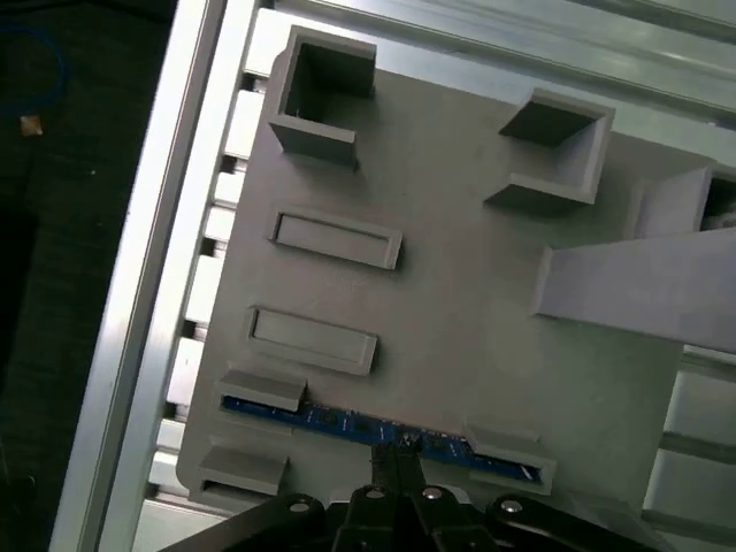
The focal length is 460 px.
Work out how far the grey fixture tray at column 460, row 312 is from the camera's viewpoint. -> 0.209 metres
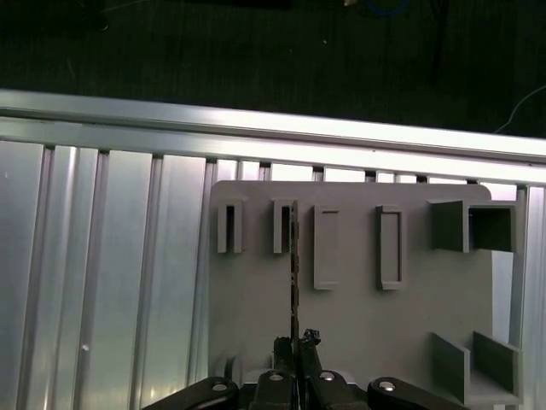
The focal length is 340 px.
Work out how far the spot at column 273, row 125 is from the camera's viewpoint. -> 0.249 metres
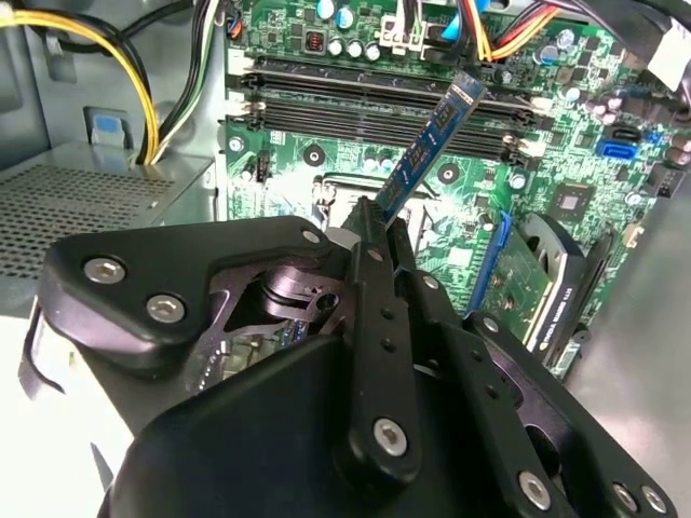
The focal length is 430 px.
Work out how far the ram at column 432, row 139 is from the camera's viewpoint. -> 0.152 metres
